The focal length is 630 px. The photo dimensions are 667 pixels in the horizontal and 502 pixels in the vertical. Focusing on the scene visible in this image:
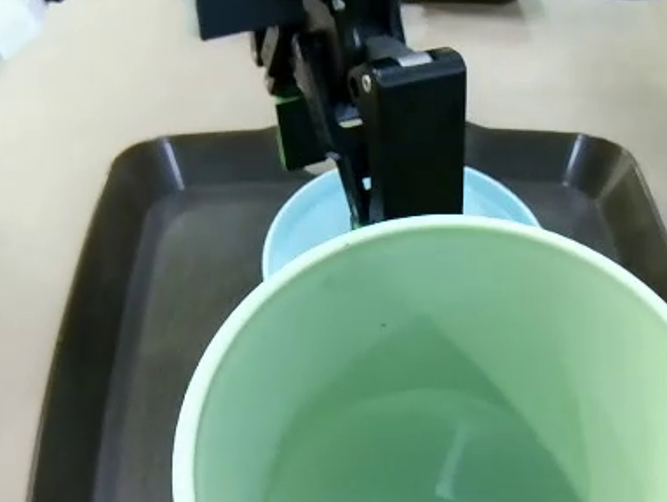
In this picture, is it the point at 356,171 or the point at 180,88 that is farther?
the point at 180,88

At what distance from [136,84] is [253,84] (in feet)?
0.277

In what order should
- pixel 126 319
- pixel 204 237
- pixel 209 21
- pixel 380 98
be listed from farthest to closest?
pixel 204 237 > pixel 126 319 > pixel 209 21 > pixel 380 98

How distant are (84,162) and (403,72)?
27.2 centimetres

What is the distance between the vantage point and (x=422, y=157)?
181 mm

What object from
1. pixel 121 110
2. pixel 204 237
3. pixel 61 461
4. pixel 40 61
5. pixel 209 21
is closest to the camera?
pixel 209 21

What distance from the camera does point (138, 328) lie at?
0.291 meters

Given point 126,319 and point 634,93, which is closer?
point 126,319

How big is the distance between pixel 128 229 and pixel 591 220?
0.247m

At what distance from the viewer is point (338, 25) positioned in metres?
0.185

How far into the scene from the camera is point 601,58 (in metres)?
0.437

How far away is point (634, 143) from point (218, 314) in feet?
0.915

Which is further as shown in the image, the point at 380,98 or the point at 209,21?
the point at 209,21

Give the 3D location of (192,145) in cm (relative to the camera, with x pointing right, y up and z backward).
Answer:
(-7.8, 5.8, -34.1)

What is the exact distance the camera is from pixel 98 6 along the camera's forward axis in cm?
50.4

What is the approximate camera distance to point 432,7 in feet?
1.564

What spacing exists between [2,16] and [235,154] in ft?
0.629

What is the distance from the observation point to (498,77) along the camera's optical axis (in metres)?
0.417

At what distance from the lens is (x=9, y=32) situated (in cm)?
16.0

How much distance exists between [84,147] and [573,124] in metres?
0.313

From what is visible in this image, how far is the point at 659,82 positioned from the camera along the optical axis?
420mm

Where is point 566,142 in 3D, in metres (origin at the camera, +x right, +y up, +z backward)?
(0.129, 0.063, -0.336)

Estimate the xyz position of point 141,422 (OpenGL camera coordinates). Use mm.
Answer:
(-84, -72, -260)
